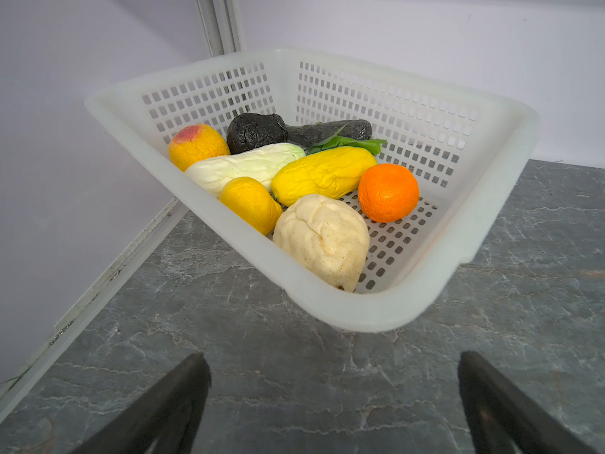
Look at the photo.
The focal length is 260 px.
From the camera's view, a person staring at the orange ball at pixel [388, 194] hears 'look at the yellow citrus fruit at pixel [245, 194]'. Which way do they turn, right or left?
left

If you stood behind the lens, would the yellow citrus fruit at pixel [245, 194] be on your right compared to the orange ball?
no

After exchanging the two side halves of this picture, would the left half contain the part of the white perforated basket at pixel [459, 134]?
yes

